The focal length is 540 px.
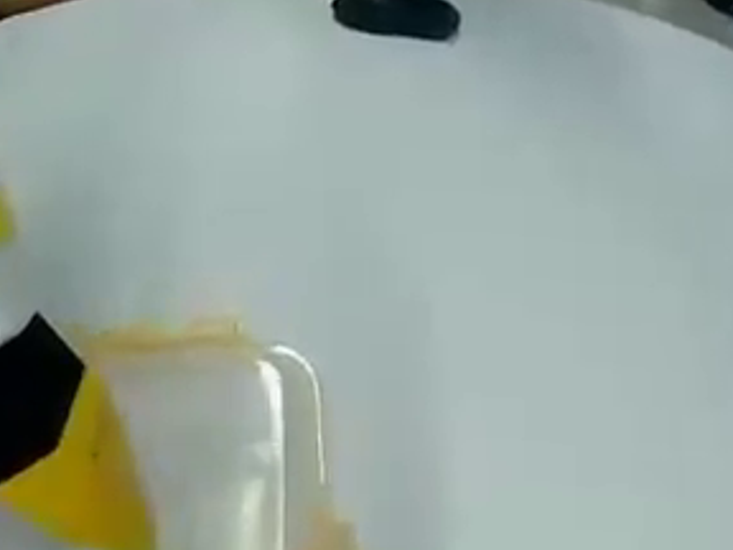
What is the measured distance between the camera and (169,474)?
191 mm

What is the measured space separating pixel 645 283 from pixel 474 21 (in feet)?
0.921

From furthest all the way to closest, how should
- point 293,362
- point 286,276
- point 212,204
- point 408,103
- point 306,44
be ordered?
point 306,44 → point 408,103 → point 212,204 → point 286,276 → point 293,362

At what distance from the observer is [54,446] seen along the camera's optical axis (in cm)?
7.7

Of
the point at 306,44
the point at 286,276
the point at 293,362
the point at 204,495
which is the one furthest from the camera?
the point at 306,44

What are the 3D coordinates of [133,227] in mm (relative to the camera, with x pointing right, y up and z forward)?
(-121, 28, 264)

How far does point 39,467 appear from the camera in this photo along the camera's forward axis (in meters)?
0.076

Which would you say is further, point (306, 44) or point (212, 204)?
point (306, 44)

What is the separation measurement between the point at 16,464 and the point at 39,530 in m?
0.135

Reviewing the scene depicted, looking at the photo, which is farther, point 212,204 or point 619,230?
point 619,230

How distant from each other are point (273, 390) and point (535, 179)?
208 millimetres

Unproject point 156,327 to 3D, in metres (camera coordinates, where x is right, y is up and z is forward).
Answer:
(-0.095, -0.023, 0.230)

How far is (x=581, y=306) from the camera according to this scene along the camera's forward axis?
0.266 metres

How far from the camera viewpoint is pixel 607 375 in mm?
245

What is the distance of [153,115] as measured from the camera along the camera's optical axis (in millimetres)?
324

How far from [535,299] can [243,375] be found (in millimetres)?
150

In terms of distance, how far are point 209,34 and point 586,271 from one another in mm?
325

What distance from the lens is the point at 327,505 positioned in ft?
0.633

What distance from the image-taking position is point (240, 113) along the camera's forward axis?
1.074 ft

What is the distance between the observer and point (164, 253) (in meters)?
0.255

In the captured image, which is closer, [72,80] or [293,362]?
[293,362]

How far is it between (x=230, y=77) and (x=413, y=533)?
309 millimetres

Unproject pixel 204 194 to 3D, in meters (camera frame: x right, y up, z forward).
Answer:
(-0.086, 0.045, 0.281)
